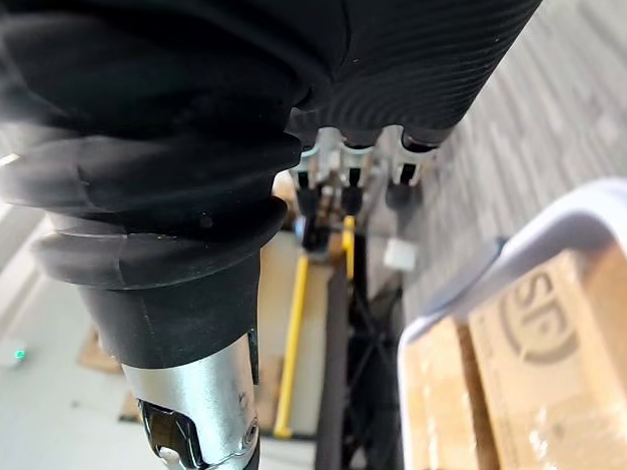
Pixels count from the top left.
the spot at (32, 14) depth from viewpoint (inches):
1.7
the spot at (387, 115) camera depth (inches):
4.2
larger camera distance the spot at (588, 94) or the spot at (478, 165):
spot at (478, 165)
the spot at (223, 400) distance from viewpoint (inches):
3.8
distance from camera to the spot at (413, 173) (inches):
7.5
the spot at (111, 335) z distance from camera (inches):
3.1
